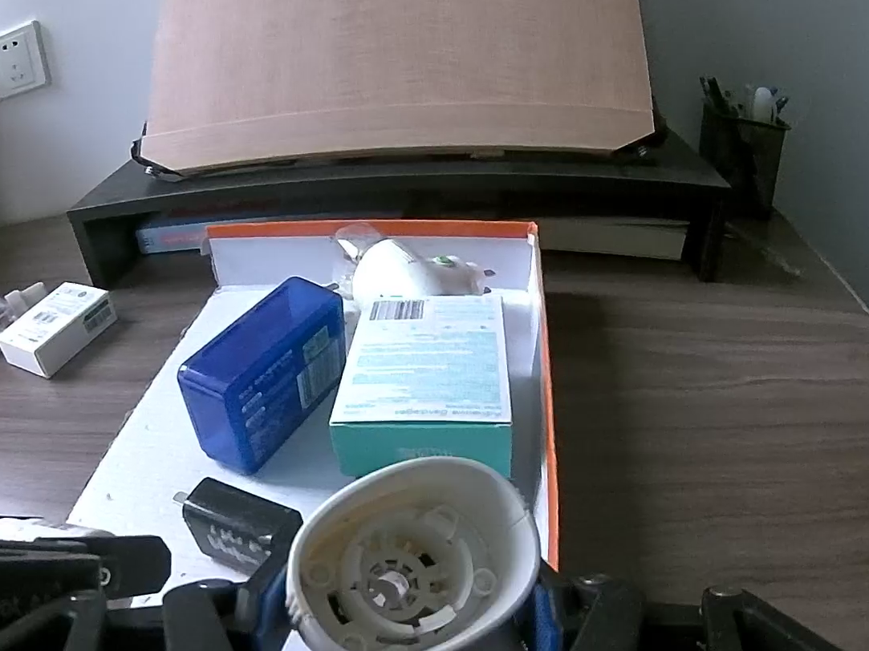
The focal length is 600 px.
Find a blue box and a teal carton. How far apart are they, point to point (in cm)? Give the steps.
Blue box: at (261, 383), depth ≈ 26.2 cm
Teal carton: at (422, 387), depth ≈ 24.0 cm
Offset in the image plane ≈ 7.0 cm
Depth offset = 26.2 − 24.0 = 2.2 cm
Straight-line distance = √(offset in the image plane² + depth offset²) = √(7.0² + 2.2²) = 7.3 cm
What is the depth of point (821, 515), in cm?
23.4
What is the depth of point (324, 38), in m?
0.385
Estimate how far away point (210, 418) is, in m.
0.262
